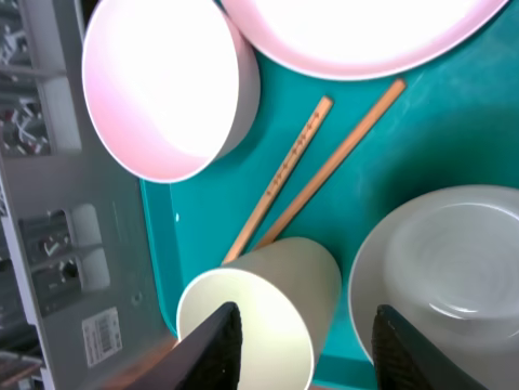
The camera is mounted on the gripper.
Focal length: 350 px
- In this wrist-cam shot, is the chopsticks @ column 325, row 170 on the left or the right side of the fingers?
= right
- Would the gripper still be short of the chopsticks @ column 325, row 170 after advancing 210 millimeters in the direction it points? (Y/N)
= N
